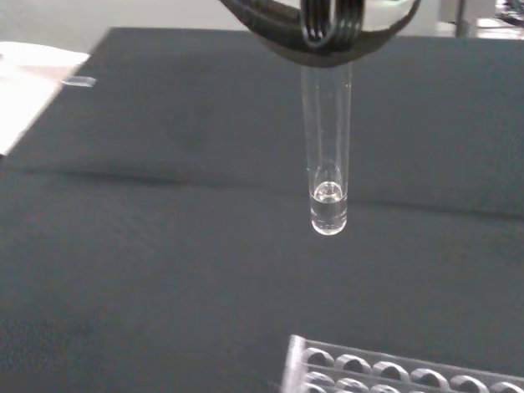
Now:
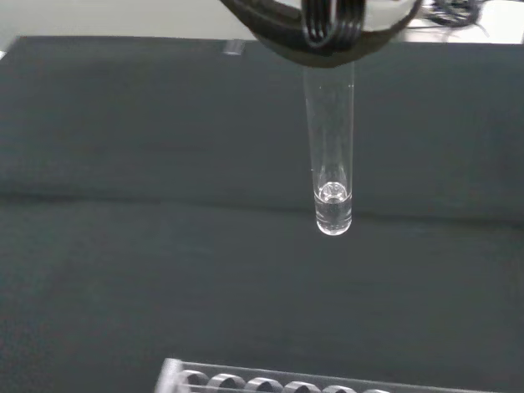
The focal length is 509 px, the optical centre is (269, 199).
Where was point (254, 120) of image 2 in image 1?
[351, 115]
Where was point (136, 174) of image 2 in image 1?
[238, 163]
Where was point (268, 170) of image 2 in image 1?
[366, 163]
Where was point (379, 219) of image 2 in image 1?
[483, 217]
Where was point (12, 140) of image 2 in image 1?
[123, 127]
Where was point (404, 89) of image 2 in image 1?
[507, 87]
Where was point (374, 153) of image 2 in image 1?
[476, 150]
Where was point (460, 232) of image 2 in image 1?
out of view
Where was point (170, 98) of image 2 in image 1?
[267, 91]
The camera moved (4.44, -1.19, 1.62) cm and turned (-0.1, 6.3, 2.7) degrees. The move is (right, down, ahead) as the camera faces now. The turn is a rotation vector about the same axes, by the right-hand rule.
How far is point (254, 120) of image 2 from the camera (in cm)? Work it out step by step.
Match in image 1: (351, 115)
Lens distortion: small
Without the rotation = (351, 115) rotated by (0.1, -6.3, -2.7) degrees = (290, 113)
Disparity in x = 290 - 254 = 36 px
Pixels from centre = 290 - 269 = 21 px
Depth = (focal length * move right - pixels from centre * move ahead) / disparity = (509 * 4.44 - 21 * 1.62) / 36 = (2259.96 - 34.02) / 36 = 2225.94 / 36 = 61.8 cm
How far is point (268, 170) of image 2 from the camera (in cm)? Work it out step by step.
Match in image 1: (366, 163)
Lens distortion: small
Without the rotation = (366, 163) rotated by (0.1, -6.3, -2.7) degrees = (307, 159)
Disparity in x = 307 - 268 = 39 px
Pixels from centre = 307 - 269 = 38 px
Depth = (focal length * move right - pixels from centre * move ahead) / disparity = (509 * 4.44 - 38 * 1.62) / 39 = (2259.96 - 61.56) / 39 = 2198.4 / 39 = 56.4 cm
